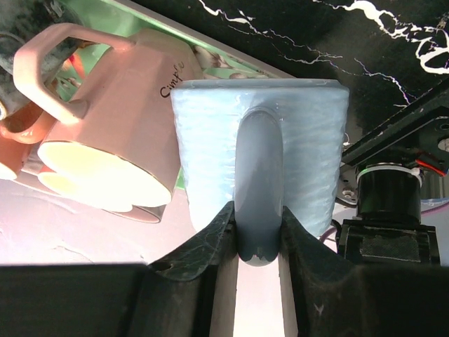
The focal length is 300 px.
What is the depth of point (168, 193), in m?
0.202
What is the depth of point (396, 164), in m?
0.300
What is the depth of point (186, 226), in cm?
52.5
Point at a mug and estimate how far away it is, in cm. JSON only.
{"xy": [108, 147], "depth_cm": 16.3}
